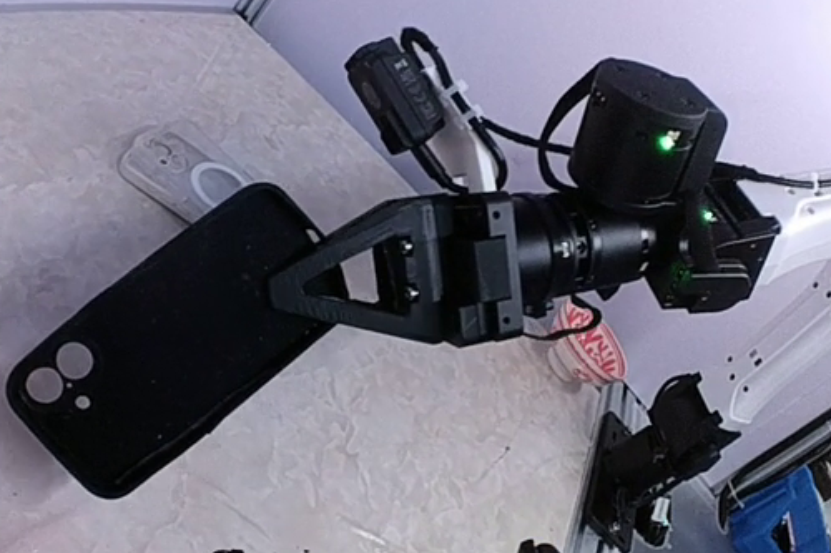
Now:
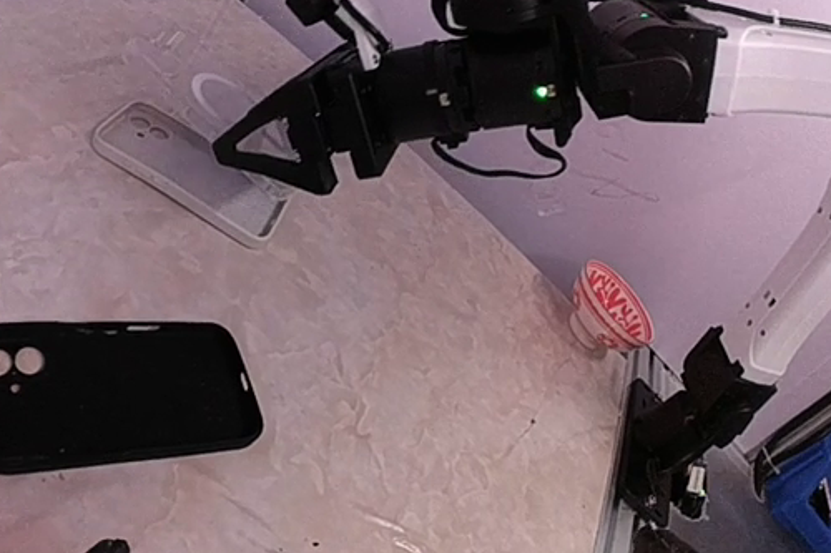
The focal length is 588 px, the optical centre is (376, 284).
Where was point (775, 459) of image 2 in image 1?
[740, 493]
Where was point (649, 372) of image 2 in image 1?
[621, 406]
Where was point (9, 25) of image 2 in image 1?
[33, 43]
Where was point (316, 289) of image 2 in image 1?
hidden
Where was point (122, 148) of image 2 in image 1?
[139, 174]
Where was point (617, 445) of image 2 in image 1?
[586, 474]
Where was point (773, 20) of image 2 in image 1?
moved
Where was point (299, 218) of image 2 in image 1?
hidden
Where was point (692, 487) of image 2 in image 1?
[656, 516]
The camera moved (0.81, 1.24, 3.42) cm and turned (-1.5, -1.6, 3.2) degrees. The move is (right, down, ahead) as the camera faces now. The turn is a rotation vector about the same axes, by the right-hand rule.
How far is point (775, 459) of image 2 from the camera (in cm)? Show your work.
In image 1: (740, 493)
Lens distortion: too large to triangulate
Estimated depth ≈ 67.4 cm
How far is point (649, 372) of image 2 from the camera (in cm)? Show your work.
In image 1: (621, 406)
Lens distortion: too large to triangulate
Estimated depth ≈ 67.7 cm
